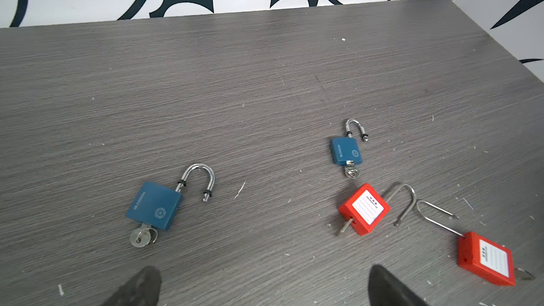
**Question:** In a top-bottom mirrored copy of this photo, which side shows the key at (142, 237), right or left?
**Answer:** left

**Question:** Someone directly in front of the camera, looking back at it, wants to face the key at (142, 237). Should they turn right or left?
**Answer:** right

